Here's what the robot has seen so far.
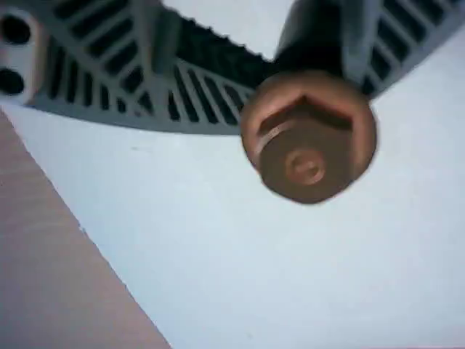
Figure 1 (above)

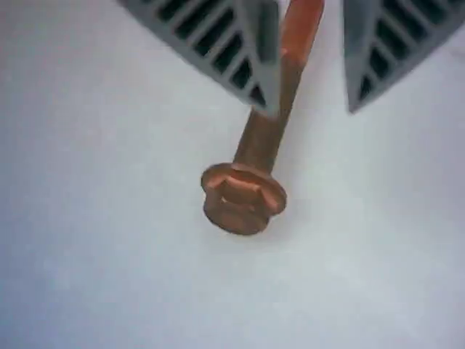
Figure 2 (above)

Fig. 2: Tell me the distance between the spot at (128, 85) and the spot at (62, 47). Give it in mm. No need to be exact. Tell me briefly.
roughly 38mm
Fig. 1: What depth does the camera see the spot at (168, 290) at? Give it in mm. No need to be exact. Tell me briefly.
Somewhere near 209mm.
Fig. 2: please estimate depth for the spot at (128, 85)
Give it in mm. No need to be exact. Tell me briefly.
I'd say 178mm.
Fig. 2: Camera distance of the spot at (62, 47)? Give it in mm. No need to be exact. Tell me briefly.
The depth is 172mm.
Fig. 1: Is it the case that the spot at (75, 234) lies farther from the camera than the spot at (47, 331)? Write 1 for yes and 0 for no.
1
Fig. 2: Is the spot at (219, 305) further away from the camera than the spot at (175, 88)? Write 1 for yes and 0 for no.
1
